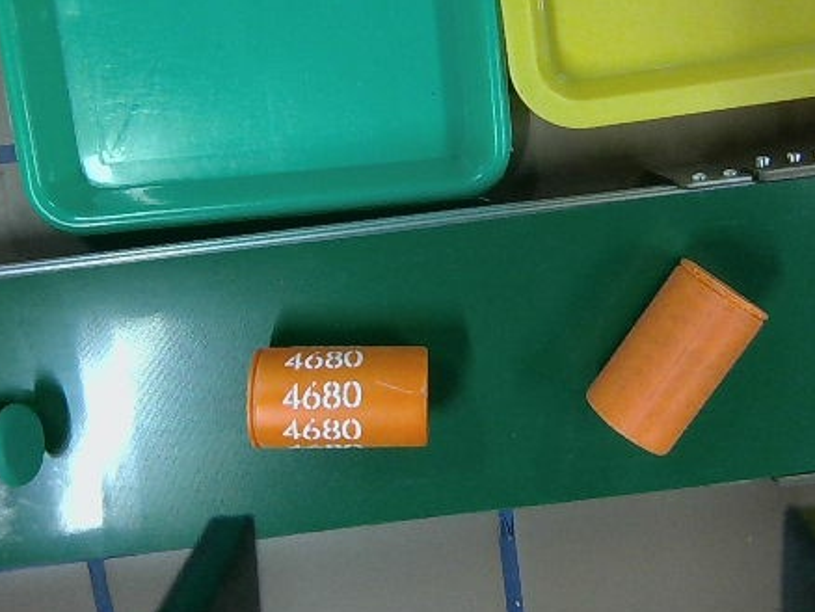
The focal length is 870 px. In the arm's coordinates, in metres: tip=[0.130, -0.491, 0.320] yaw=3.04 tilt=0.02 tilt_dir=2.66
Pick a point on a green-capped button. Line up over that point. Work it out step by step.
Green-capped button: at (13, 443)
Going straight down, the gripper lands at: (469, 278)
Gap right in the image ≈ -0.216 m
Gap up in the image ≈ -0.070 m
Image right, in the arm's axes = (cos(yaw), sin(yaw)) = (cos(3.04), sin(3.04)) = (-0.995, 0.101)
Image up, in the arm's axes = (-sin(yaw), cos(yaw)) = (-0.101, -0.995)
Move = gap right × image right + gap up × image up = -0.216 × (-0.995, 0.101) + (-0.070) × (-0.101, -0.995) = (0.222, 0.048) m
New position = tip + move = (0.130, -0.491) + (0.222, 0.048) = (0.352, -0.443) m
Distance to move = √(0.222² + 0.048²) = 0.227 m
Already lined up (within 0.02 m)? 0.227 ≥ 0.02, so no
